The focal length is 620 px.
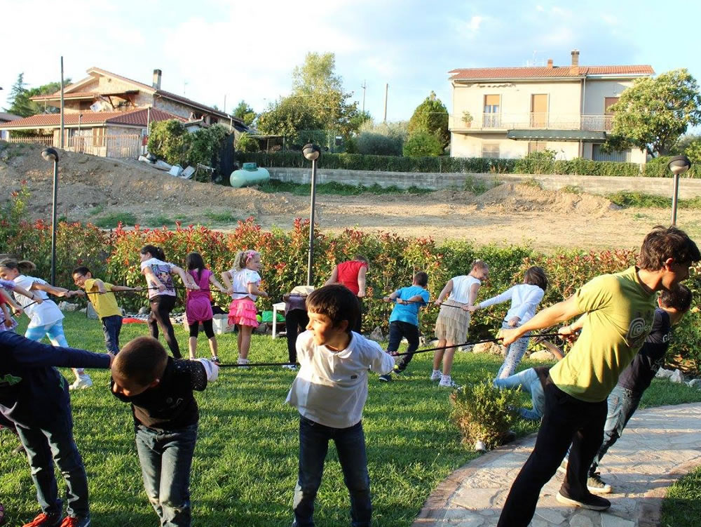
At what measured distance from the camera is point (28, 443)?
138 inches

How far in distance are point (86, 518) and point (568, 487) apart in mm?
2969

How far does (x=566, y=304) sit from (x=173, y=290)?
555 cm

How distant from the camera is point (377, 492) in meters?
4.23

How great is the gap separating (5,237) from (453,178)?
24.5 m

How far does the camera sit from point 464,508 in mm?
4051

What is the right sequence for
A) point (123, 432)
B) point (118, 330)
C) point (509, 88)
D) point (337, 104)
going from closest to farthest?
point (123, 432) < point (118, 330) < point (509, 88) < point (337, 104)

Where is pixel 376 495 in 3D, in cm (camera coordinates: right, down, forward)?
(18, 157, 417)

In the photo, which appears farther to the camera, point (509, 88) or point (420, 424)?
point (509, 88)

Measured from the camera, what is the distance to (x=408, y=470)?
15.2 feet

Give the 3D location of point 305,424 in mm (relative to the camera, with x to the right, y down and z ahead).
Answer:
(-250, 888, 3418)

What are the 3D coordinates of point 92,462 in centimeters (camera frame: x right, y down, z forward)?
(-192, 147, 459)

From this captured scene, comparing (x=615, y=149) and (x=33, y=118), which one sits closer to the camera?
(x=615, y=149)

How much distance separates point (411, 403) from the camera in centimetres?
647

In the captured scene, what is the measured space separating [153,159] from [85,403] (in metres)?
30.3

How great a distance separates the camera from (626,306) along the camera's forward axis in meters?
3.21

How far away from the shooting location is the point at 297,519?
3.46 m

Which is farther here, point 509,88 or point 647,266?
point 509,88

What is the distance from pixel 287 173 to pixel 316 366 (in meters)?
33.7

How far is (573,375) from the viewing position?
3330mm

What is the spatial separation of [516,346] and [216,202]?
23.9m

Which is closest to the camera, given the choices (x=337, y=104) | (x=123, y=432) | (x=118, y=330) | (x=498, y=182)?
(x=123, y=432)

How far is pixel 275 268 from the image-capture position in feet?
36.4
